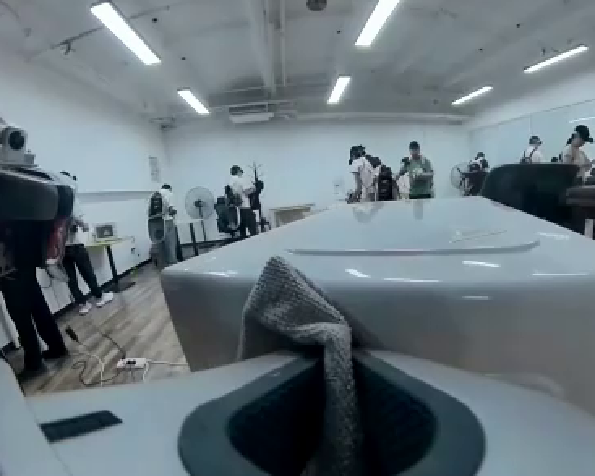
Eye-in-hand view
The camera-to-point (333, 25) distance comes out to 2.9 meters.
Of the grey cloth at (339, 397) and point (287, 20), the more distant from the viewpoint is point (287, 20).
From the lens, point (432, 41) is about 3.0 meters away.
